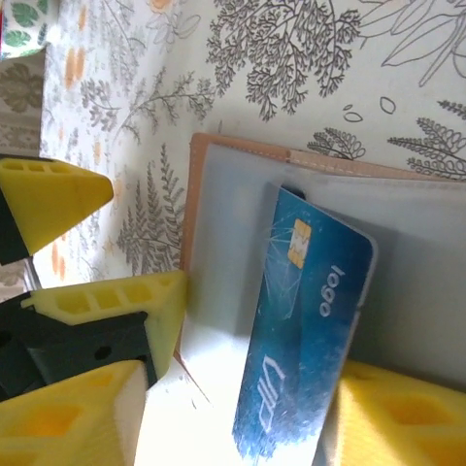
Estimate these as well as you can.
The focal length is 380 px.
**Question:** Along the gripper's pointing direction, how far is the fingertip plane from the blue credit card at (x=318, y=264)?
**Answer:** 8 millimeters

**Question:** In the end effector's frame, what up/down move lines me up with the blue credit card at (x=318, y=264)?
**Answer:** 27 millimeters up

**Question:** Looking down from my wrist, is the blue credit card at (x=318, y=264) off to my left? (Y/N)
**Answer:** N

